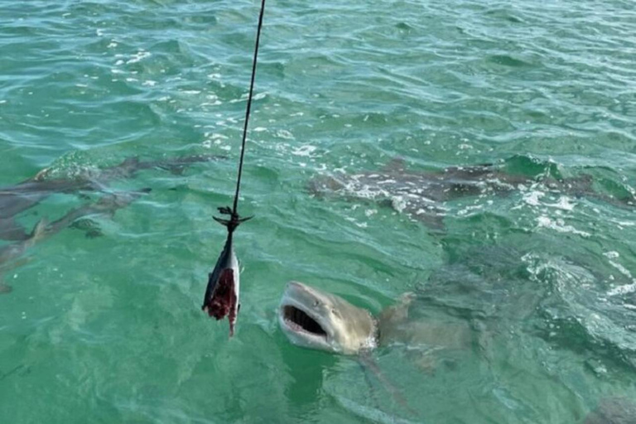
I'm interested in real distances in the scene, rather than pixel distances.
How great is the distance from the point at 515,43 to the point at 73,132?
9.41 m

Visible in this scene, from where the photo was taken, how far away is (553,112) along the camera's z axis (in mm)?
12227

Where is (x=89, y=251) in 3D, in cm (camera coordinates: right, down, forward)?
(-244, 42, 788)

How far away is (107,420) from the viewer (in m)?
5.67

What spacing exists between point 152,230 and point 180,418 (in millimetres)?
3057

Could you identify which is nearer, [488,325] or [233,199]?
[488,325]

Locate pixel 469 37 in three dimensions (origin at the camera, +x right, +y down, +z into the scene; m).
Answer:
(3.29, -3.78, 15.95)

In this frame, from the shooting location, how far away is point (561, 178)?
10.1 meters

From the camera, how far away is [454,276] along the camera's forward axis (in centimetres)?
782

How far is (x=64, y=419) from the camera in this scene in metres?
5.68

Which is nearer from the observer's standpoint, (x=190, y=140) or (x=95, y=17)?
(x=190, y=140)

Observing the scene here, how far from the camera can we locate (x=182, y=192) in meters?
9.18

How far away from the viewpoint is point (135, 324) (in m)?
6.78

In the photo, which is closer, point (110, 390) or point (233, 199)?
point (110, 390)

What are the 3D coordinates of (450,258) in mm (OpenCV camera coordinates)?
(1476, 520, 8172)

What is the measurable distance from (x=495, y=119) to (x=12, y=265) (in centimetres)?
763

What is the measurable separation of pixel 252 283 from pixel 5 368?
243 cm

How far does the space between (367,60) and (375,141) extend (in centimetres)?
393

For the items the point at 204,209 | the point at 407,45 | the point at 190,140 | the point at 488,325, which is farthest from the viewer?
the point at 407,45

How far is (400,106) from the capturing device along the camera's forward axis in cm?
1216

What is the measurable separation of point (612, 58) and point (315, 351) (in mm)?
11270

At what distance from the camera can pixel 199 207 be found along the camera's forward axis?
29.1ft

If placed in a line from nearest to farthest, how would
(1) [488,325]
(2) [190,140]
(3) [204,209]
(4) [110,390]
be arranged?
(4) [110,390] → (1) [488,325] → (3) [204,209] → (2) [190,140]
